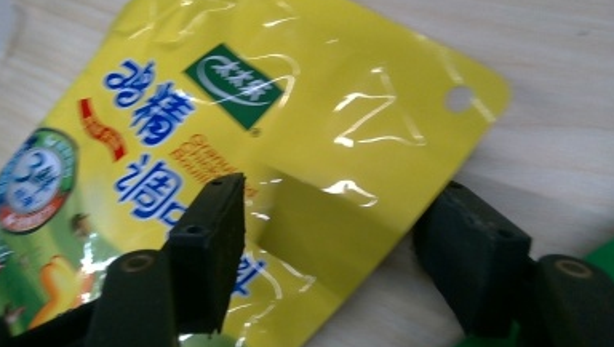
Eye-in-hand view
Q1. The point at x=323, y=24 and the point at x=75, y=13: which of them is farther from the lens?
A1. the point at x=75, y=13

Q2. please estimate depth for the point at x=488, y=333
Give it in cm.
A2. 7.4 centimetres

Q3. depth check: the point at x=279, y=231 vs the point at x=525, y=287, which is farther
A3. the point at x=279, y=231

